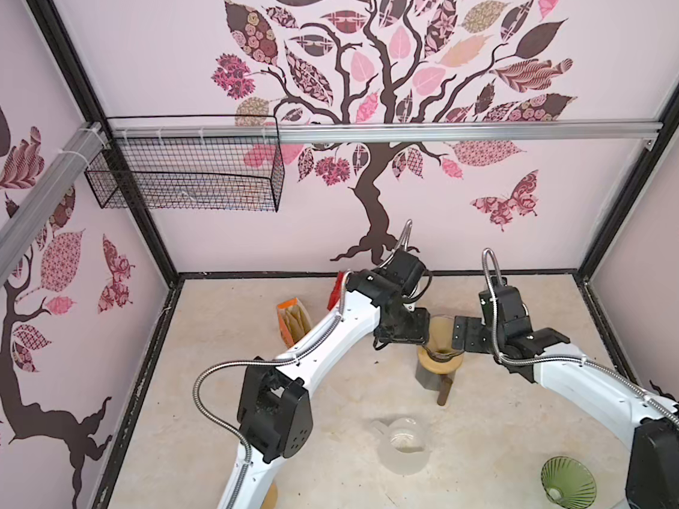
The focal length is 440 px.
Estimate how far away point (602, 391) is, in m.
0.53
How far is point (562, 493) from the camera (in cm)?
84.9
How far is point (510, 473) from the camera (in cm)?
88.4
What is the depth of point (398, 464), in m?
0.89
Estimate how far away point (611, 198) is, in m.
1.12
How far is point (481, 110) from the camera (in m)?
0.94
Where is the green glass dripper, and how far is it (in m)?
(567, 482), 0.844 m
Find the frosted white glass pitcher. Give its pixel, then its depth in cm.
(404, 447), 91.6 cm
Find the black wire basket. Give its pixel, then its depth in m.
(238, 157), 0.954 m
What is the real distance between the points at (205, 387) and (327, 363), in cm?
16.3
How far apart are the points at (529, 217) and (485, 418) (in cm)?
55.6
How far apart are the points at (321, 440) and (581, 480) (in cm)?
51.0
